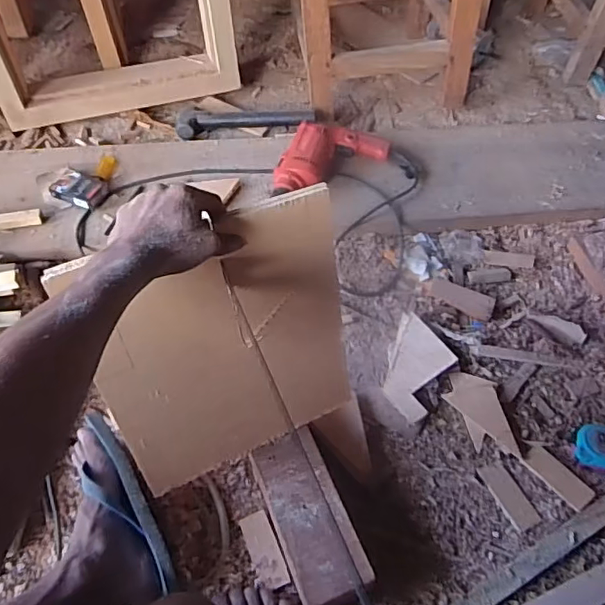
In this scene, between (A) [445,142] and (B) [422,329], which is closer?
(B) [422,329]

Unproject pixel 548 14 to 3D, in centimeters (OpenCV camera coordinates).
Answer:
(70.2, -82.0, 151.1)

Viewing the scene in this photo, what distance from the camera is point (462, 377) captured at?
2.759 ft

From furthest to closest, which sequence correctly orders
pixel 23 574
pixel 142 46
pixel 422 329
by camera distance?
pixel 142 46, pixel 422 329, pixel 23 574

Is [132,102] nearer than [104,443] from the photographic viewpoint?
No

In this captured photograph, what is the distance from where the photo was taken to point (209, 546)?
0.694m

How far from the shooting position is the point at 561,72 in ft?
4.474

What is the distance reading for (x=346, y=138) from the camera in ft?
3.472

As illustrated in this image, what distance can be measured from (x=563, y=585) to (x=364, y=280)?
21.42 inches

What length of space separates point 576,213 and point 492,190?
0.167 meters

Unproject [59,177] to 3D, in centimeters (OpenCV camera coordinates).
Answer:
(-45.8, -23.6, 102.1)

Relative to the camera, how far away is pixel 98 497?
2.191ft

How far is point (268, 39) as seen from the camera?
4.752ft

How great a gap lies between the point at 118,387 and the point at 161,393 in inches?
1.92

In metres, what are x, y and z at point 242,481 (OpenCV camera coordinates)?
(-0.084, 0.251, 0.755)

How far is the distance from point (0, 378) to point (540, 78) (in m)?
1.489

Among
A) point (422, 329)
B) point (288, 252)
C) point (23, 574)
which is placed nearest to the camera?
point (288, 252)

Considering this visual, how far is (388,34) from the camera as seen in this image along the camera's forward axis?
154.7 cm

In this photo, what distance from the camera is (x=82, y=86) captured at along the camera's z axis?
46.51 inches

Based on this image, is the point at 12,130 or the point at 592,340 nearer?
the point at 592,340

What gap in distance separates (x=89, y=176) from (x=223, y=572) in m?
0.757

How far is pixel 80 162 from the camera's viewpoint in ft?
3.482

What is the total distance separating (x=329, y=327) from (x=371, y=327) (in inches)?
10.06
